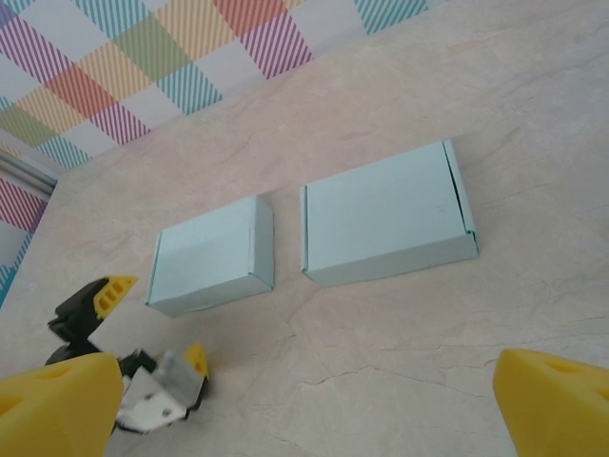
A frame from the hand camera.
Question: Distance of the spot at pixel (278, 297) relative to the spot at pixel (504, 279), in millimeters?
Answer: ~217 mm

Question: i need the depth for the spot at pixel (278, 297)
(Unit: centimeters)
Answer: ~40.1 cm

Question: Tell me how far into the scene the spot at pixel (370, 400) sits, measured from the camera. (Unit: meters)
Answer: ~0.309 m

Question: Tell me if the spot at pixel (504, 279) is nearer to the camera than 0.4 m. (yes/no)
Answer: Yes

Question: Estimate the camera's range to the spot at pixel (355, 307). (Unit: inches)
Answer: ~13.9 in

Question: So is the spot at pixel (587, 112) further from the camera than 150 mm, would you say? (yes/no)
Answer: Yes

